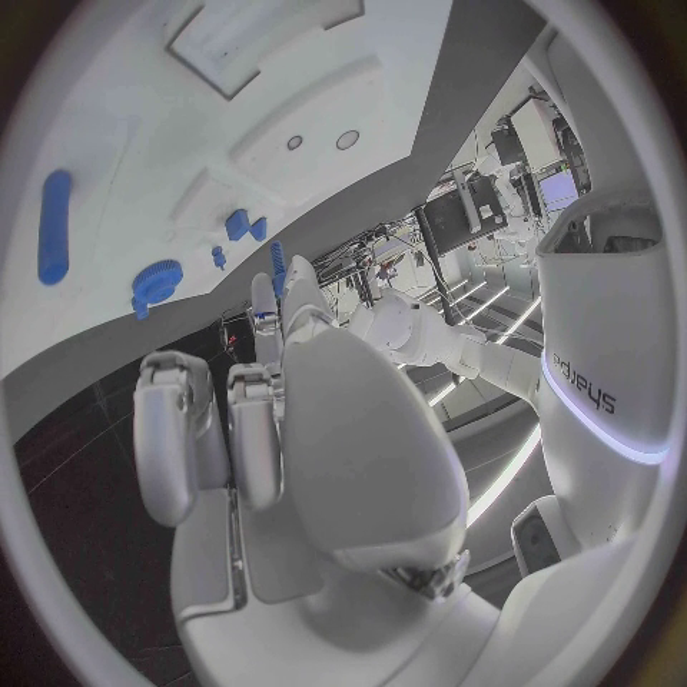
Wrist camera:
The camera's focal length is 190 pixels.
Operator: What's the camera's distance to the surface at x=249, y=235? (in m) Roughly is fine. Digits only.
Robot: 0.22
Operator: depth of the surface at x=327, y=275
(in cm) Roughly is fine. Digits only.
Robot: 76
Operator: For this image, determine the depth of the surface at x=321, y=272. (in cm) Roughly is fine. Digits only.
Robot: 72
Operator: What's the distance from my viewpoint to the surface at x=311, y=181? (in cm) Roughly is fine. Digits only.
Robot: 18
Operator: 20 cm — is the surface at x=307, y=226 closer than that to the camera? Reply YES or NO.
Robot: NO.
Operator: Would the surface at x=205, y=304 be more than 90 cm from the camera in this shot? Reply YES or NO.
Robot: NO.
